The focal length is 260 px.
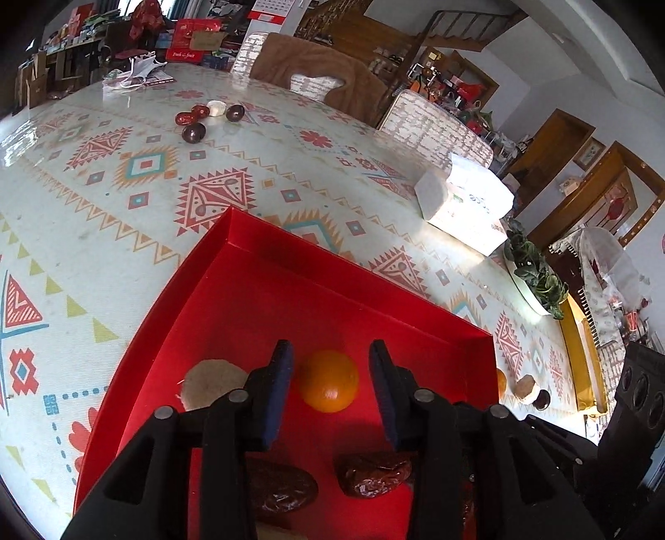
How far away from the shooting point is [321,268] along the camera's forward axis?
17.4 cm

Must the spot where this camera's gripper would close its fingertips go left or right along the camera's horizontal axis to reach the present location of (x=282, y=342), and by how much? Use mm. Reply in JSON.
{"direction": "left", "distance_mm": 22}

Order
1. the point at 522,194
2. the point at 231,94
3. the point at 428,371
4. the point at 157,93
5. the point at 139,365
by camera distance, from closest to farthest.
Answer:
the point at 139,365
the point at 428,371
the point at 157,93
the point at 231,94
the point at 522,194

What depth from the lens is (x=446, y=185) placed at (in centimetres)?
29.4

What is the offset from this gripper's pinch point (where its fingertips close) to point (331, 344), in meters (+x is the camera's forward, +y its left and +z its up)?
(0.034, 0.000, -0.008)

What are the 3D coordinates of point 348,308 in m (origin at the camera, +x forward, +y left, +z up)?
(0.186, -0.012, -0.021)

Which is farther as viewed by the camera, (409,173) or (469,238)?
(409,173)

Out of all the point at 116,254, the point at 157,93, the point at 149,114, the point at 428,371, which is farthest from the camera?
the point at 157,93

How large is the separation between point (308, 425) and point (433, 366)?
11.4cm

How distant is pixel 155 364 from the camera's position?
10.9 centimetres

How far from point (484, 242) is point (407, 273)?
18.6 cm

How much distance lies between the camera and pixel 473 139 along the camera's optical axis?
0.670 meters

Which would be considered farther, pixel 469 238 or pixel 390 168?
pixel 390 168

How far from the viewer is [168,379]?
0.357 ft

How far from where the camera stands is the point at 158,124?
224 millimetres

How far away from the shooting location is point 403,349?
0.186 meters

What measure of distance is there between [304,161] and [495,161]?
13.345 ft

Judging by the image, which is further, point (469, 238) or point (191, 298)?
point (469, 238)

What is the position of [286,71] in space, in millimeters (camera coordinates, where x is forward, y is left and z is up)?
(555, 134, 610)

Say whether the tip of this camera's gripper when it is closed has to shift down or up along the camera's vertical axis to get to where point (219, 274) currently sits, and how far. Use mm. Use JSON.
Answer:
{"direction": "up", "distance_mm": 39}

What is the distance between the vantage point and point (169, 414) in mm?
60

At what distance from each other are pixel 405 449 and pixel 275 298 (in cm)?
12.5

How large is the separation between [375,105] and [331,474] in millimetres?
846

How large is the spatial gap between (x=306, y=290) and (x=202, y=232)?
0.296 ft

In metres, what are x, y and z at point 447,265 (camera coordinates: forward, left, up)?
(0.289, -0.140, 0.018)

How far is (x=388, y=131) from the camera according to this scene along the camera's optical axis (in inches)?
26.89

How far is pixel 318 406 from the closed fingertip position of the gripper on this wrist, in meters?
0.033
